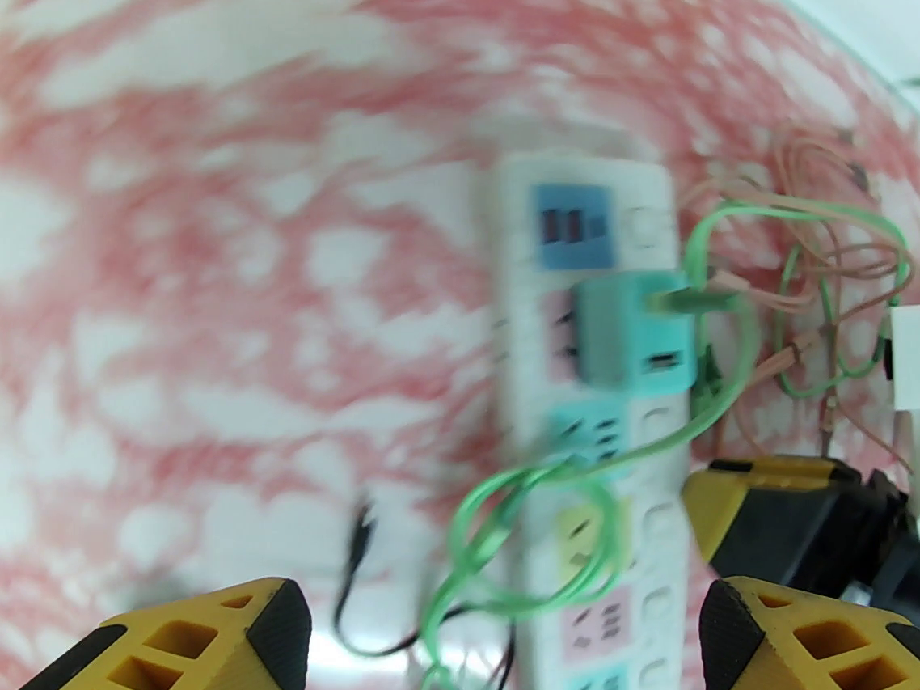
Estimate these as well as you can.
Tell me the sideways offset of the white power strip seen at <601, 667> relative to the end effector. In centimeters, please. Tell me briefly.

Maybe 5.3 centimeters to the right.

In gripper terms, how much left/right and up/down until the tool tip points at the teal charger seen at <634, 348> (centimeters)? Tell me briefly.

Roughly 5.0 centimeters to the right and 0.5 centimeters up.

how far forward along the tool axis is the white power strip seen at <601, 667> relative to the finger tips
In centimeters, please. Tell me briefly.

Looks like 5.8 centimeters.

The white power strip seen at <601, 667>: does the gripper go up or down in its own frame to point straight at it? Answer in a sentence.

In gripper coordinates, the vertical direction toward the white power strip seen at <601, 667> is down.

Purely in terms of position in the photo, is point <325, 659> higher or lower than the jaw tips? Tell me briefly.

In the photo, point <325, 659> appears lower than the jaw tips.

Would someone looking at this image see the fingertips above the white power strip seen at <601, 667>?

Yes.

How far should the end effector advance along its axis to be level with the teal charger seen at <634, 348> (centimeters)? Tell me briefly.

Roughly 8.5 centimeters.

